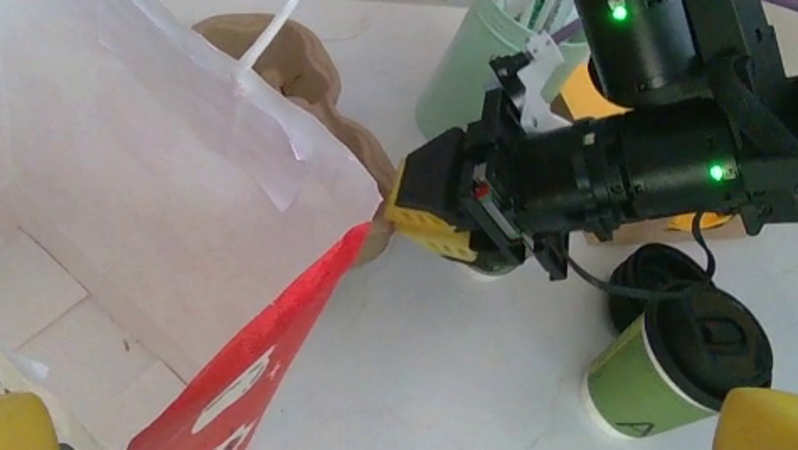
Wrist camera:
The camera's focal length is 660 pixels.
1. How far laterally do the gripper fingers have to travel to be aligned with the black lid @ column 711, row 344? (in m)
0.209 m to the right.
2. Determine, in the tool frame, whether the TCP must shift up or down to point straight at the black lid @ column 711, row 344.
Down.
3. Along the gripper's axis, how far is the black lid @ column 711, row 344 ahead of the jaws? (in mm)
260 mm.
